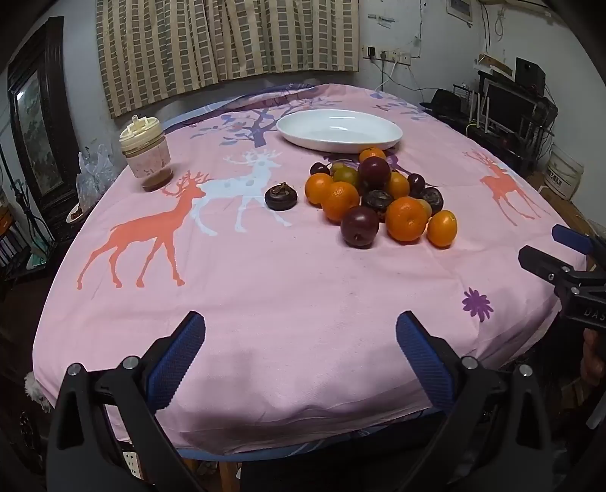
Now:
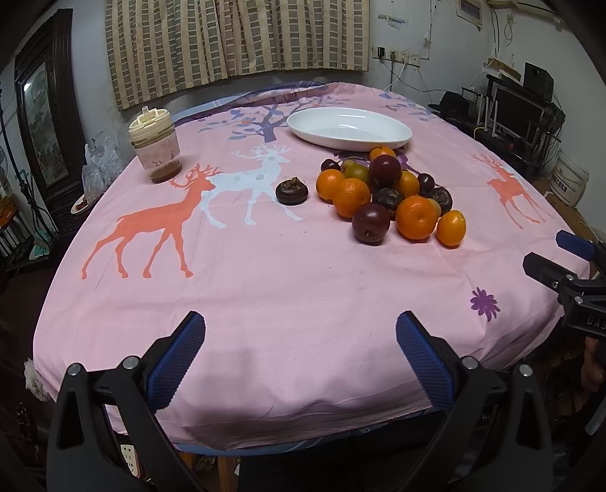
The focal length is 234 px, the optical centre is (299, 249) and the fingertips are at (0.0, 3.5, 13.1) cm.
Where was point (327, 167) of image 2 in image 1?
[316, 170]
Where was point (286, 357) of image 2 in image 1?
[278, 363]
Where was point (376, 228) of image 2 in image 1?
[365, 232]
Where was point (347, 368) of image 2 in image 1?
[338, 373]
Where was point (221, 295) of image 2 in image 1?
[214, 302]
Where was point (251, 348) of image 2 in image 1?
[245, 354]
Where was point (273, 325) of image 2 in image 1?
[266, 331]
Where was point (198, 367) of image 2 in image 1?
[196, 371]
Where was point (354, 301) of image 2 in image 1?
[346, 306]
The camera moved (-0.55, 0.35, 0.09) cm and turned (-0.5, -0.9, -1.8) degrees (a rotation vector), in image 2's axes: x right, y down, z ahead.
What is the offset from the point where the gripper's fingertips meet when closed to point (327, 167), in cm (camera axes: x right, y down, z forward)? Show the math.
Same point in image 1: (316, 170)
Lens distortion: small
With the camera's turn undone = (316, 170) rotated by (0.5, 0.9, 1.8) degrees = (322, 168)
Shift in x = 322 - 327 = -5 px, too small to triangulate
Estimated depth ≈ 30.8 cm
Right of the camera ≈ 3.8 cm
Down from the camera ≈ -11.4 cm
From the fingertips = (right, down, depth) - fingertips = (3.8, -11.4, 30.8) - (0.0, 3.5, 13.1) = (3.8, -14.9, 17.7) cm
Between the fingers? no
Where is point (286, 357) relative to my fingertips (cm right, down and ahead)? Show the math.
Same point in image 1: (278, 363)
Lens distortion: small
With the camera's turn undone = (278, 363) rotated by (0.5, 0.9, 1.8) degrees = (278, 360)
Shift in x = 278 - 286 = -8 px, too small to triangulate
Estimated depth ≈ 14.7 cm
Right of the camera ≈ -0.9 cm
Down from the camera ≈ 7.4 cm
From the fingertips = (right, down, depth) - fingertips = (-0.9, 7.4, 14.7) - (0.0, 3.5, 13.1) = (-0.9, 3.9, 1.6) cm
Between the fingers? no
